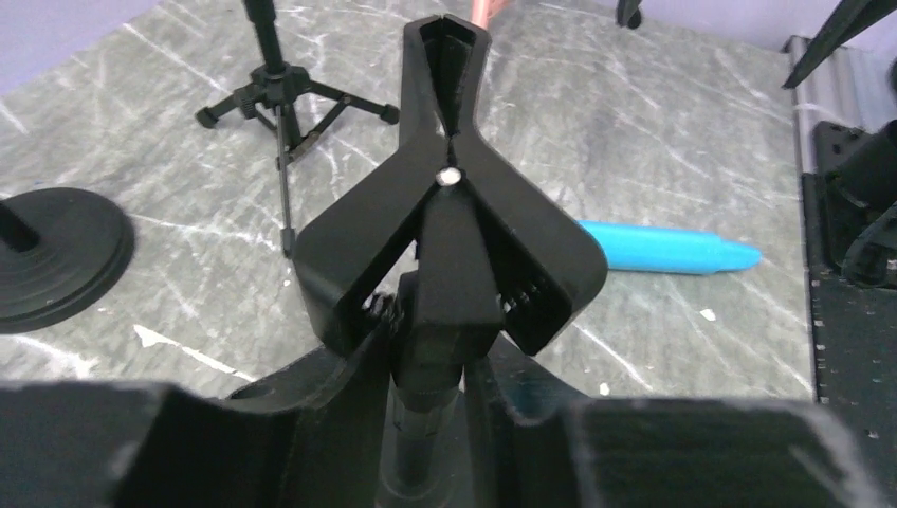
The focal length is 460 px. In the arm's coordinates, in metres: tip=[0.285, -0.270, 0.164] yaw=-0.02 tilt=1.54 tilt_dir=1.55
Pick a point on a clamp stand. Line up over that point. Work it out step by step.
Clamp stand: at (67, 230)
Where the gripper would land: (428, 310)
Gap right in the image ≈ -0.256 m
Gap up in the image ≈ 0.126 m
Image right, in the arm's axes = (cos(yaw), sin(yaw)) = (cos(-0.02), sin(-0.02)) = (1.000, -0.020)
Image up, in the arm's axes = (-sin(yaw), cos(yaw)) = (0.020, 1.000)
Move = gap right × image right + gap up × image up = -0.256 × (1.000, -0.020) + 0.126 × (0.020, 1.000) = (-0.253, 0.131) m
Goal = tip + move = (0.285, -0.270) + (-0.253, 0.131) = (0.032, -0.139) m
Length of the move = √((-0.253)² + 0.131²) = 0.285 m
Lined up to begin with (within 0.02 m)? 0.285 ≥ 0.02, so no
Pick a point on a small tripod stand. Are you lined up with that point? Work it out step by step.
Small tripod stand: at (281, 82)
Where the gripper would land: (428, 310)
Gap right in the image ≈ -0.109 m
Gap up in the image ≈ 0.211 m
Image right, in the arm's axes = (cos(yaw), sin(yaw)) = (cos(-0.02), sin(-0.02)) = (1.000, -0.020)
Image up, in the arm's axes = (-sin(yaw), cos(yaw)) = (0.020, 1.000)
Move = gap right × image right + gap up × image up = -0.109 × (1.000, -0.020) + 0.211 × (0.020, 1.000) = (-0.105, 0.213) m
Goal = tip + move = (0.285, -0.270) + (-0.105, 0.213) = (0.180, -0.057) m
Length of the move = √((-0.105)² + 0.213²) = 0.237 m
Lined up (within 0.02 m)? 0.237 ≥ 0.02, so no
